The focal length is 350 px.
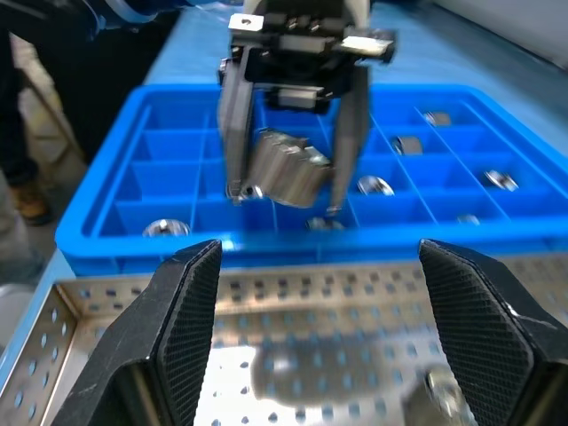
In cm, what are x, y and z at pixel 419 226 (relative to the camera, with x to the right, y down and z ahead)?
(8.6, 0.7, 21.3)

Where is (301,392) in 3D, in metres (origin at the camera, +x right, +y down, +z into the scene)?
(0.012, 0.098, 0.193)

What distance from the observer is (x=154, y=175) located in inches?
11.27

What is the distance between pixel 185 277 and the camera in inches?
3.02

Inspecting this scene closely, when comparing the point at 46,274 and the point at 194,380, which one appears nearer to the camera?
the point at 194,380

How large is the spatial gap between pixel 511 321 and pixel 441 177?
10.85 inches

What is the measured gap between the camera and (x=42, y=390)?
0.588 feet

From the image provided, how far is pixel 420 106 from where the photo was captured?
379mm

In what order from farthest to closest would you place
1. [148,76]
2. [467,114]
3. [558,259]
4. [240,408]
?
[148,76] > [467,114] > [558,259] > [240,408]

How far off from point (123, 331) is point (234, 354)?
0.156 meters

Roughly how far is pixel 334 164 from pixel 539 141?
0.844 feet

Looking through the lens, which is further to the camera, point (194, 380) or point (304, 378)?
point (304, 378)

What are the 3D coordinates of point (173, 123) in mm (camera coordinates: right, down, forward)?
(-109, -95, 359)

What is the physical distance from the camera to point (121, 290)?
20.3 centimetres

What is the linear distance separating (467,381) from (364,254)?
133 mm

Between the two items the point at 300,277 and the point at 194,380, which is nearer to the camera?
the point at 194,380

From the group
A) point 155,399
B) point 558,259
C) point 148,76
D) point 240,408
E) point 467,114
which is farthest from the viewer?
point 148,76

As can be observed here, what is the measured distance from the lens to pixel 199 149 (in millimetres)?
327

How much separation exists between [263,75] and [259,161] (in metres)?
0.053

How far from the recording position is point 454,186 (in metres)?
0.305

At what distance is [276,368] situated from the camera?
202 millimetres

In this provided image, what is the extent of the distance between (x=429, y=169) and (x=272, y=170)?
221 millimetres

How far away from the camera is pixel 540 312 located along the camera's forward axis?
0.213 ft
